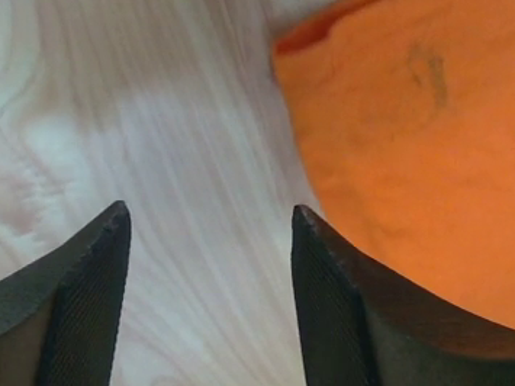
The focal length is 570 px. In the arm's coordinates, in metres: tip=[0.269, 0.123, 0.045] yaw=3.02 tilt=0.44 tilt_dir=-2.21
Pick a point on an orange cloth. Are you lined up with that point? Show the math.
Orange cloth: pixel (479, 97)
Spot straight below the gripper: (183, 158)
Gap right in the picture ≈ 0.103 m
Gap up in the picture ≈ 0.014 m
Picture right, in the arm's axes = (cos(yaw), sin(yaw)) = (cos(3.02), sin(3.02)) = (-0.993, 0.121)
Picture up, in the arm's axes = (-sin(yaw), cos(yaw)) = (-0.121, -0.993)
Move = gap right × picture right + gap up × picture up = 0.103 × (-0.993, 0.121) + 0.014 × (-0.121, -0.993) = (-0.104, -0.001) m
Goal = tip + move = (0.269, 0.123) + (-0.104, -0.001) = (0.165, 0.122) m
Length of the move = √((-0.104)² + (-0.001)²) = 0.104 m
Lined up (within 0.02 m)? 0.104 ≥ 0.02, so no
